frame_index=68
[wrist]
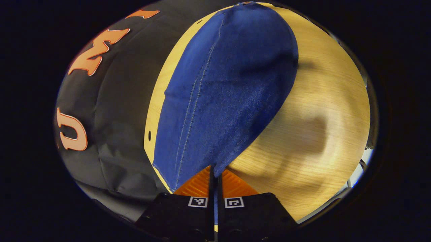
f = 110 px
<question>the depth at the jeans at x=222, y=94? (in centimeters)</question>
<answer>approximately 16.1 centimeters</answer>
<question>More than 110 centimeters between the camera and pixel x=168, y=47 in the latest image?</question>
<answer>no</answer>
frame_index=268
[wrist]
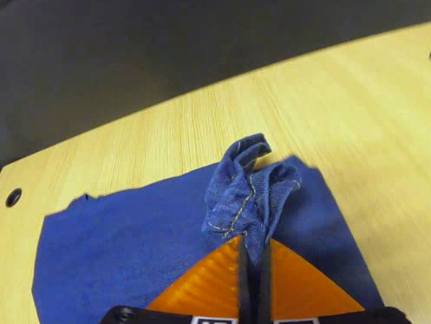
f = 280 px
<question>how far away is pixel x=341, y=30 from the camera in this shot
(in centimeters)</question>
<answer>approximately 40.9 centimeters</answer>
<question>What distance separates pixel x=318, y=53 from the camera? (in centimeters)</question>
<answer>approximately 43.8 centimeters</answer>
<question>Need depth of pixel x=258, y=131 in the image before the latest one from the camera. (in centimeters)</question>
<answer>approximately 12.2 centimeters</answer>
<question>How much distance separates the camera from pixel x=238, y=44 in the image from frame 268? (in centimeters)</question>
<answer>approximately 41.9 centimeters</answer>
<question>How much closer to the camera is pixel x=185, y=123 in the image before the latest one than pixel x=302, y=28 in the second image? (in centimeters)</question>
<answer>17.4 centimeters</answer>
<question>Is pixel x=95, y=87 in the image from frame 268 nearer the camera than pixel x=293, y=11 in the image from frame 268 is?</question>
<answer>no</answer>
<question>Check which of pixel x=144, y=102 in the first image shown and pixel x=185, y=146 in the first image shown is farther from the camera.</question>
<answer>pixel x=144, y=102 in the first image shown</answer>
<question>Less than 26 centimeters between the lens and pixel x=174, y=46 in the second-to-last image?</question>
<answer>no</answer>
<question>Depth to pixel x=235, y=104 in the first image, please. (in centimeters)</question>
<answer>approximately 14.0 centimeters</answer>
